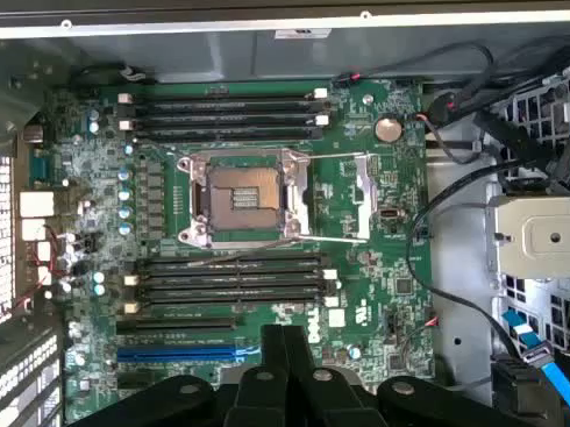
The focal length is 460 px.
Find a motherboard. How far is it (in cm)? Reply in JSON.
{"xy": [228, 210], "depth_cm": 35.4}
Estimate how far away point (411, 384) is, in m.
0.101
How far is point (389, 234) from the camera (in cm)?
35.5
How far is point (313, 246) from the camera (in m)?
0.356
